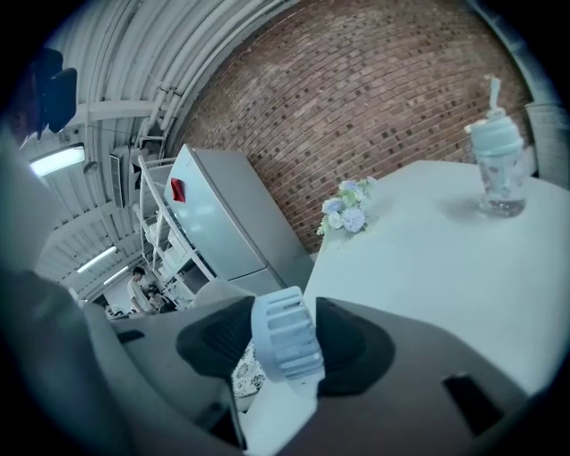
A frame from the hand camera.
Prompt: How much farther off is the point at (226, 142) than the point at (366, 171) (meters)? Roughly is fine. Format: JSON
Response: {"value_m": 0.29}

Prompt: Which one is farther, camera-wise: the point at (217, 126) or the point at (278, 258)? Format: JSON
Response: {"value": "point at (217, 126)"}

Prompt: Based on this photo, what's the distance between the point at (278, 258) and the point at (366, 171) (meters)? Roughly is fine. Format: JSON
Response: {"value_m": 0.89}

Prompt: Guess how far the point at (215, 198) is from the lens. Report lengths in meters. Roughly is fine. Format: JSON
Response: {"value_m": 0.65}

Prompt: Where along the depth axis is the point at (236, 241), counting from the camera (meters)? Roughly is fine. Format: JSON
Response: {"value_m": 0.73}

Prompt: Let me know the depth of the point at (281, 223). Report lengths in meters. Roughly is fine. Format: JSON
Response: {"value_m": 1.10}

